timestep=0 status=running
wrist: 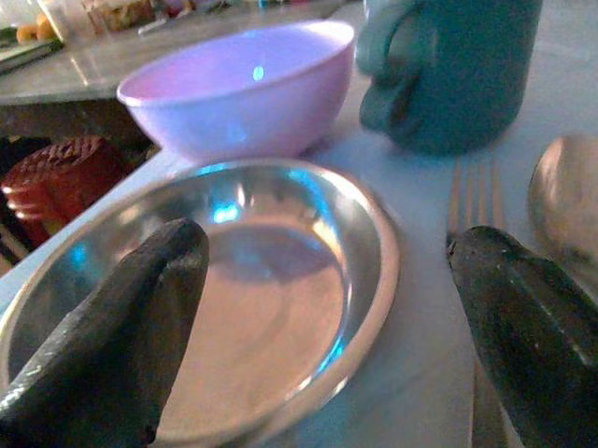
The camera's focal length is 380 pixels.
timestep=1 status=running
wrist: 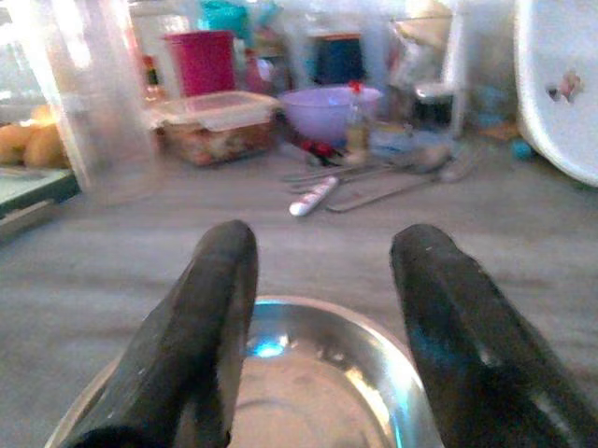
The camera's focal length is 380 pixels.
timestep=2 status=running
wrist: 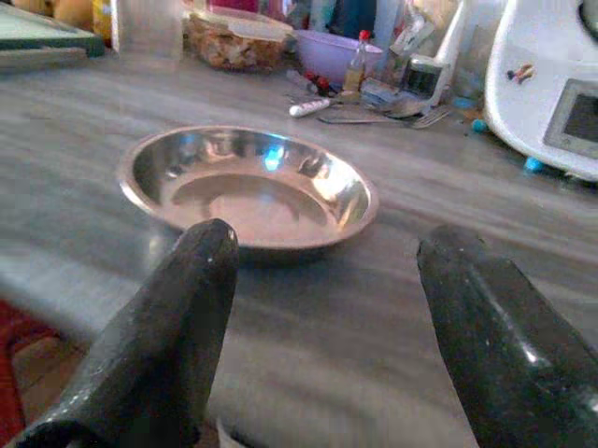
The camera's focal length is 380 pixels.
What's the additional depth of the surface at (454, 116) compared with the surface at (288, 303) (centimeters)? roughly 36.2 centimeters
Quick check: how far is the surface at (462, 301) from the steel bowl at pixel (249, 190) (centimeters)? roughly 18.1 centimeters
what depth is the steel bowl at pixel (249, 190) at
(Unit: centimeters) roughly 23.9 centimeters
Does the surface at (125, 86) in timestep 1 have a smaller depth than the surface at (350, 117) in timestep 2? yep
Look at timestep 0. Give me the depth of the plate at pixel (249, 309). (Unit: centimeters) roughly 15.2 centimeters
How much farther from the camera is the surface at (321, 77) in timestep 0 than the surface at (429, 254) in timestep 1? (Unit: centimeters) 10.6 centimeters
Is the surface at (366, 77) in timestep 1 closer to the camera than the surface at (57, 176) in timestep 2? nope
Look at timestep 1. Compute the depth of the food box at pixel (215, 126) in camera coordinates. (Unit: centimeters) roughly 42.7 centimeters
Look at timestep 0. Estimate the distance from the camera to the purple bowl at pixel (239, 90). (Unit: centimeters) roughly 17.3 centimeters
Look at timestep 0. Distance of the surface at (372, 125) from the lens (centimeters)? roughly 17.5 centimeters
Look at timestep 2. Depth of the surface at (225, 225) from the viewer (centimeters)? roughly 9.7 centimeters
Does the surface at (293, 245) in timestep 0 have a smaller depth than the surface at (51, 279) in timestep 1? yep
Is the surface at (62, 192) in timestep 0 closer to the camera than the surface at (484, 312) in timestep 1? nope
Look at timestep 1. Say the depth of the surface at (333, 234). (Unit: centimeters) roughly 29.5 centimeters
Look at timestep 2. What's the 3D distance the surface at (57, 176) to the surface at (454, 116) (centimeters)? roughly 48.8 centimeters
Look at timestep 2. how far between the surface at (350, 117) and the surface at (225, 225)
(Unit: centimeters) roughly 38.4 centimeters
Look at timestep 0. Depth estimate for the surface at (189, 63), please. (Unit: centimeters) roughly 27.1 centimeters
